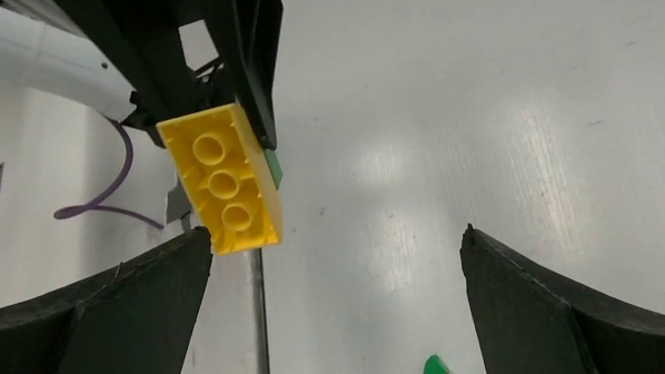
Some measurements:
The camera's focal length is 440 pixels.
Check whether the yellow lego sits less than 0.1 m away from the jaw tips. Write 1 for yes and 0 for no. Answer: 1
